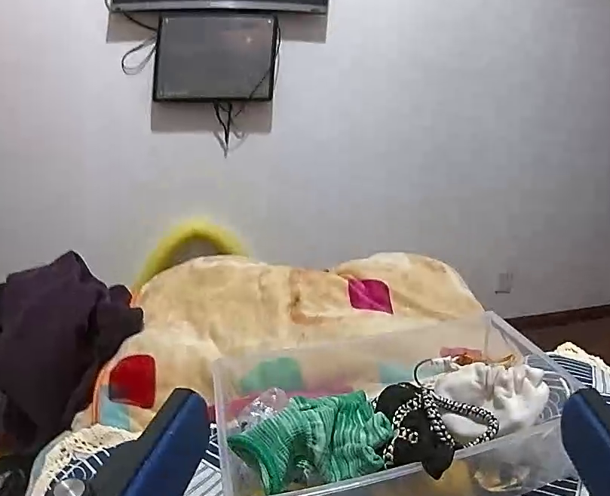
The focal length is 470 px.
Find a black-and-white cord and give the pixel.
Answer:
(433, 401)

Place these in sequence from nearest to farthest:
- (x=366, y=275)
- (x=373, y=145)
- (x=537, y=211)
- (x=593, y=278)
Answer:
1. (x=366, y=275)
2. (x=373, y=145)
3. (x=537, y=211)
4. (x=593, y=278)

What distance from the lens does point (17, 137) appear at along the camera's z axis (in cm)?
138.9

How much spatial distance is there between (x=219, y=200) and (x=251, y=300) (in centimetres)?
83.7

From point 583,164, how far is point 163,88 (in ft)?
5.98

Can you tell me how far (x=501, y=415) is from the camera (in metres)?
0.28

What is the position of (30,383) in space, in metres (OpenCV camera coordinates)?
(-0.427, 0.194, 0.595)

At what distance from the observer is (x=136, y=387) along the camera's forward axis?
0.65m

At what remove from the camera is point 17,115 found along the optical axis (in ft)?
4.50

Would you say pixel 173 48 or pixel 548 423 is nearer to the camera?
pixel 548 423

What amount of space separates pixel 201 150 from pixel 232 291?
84.4 centimetres

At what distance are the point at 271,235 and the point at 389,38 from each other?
0.84 m

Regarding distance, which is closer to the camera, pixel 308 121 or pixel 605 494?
pixel 605 494

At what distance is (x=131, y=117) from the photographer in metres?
1.47

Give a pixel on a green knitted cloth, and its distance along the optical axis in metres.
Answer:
(323, 439), 0.252 metres

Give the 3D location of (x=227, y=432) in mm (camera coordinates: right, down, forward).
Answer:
(-54, 119, 285)

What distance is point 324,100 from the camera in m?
1.58

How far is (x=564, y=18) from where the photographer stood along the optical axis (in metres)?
1.65

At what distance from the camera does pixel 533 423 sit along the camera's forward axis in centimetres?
27.2
